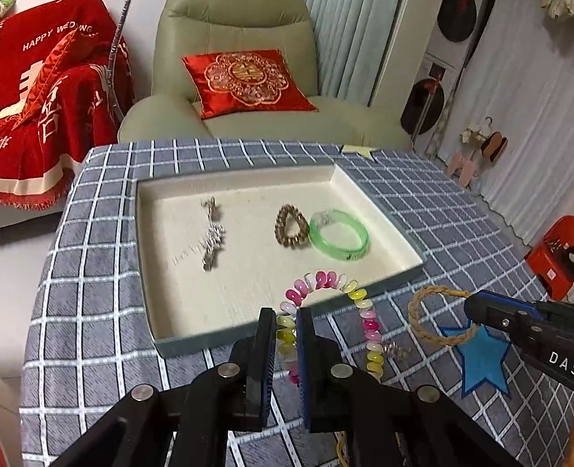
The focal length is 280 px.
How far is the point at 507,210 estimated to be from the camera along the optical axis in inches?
71.75

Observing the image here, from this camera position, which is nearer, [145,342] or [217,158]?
[145,342]

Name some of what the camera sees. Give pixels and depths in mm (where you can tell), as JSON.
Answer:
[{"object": "green bangle", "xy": [340, 235]}, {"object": "red throw", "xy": [12, 84]}, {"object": "red stool", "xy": [558, 251]}, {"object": "braided bracelet", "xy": [419, 310]}, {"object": "brown bead bracelet", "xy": [289, 226]}, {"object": "pale green armchair", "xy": [234, 25], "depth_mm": 985}]

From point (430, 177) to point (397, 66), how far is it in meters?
0.93

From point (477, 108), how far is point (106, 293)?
270.4 cm

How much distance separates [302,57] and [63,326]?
139.1 cm

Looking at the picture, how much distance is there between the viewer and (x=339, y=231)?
34.9 centimetres

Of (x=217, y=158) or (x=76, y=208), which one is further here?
(x=217, y=158)

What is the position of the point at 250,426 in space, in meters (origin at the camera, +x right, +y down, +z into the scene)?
(-0.009, 0.049, 0.059)

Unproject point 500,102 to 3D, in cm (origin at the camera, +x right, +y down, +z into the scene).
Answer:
(178.6, -112.4, 164.0)

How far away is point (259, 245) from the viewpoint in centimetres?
30.1

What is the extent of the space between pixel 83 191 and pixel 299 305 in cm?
34.7

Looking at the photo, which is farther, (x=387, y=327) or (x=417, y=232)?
(x=417, y=232)

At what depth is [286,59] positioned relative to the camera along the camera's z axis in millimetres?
1122

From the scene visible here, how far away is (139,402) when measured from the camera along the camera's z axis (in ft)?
0.18

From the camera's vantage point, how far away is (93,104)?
2.016 feet

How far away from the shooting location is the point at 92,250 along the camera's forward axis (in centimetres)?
24.8

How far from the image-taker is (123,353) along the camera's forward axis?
18.7cm
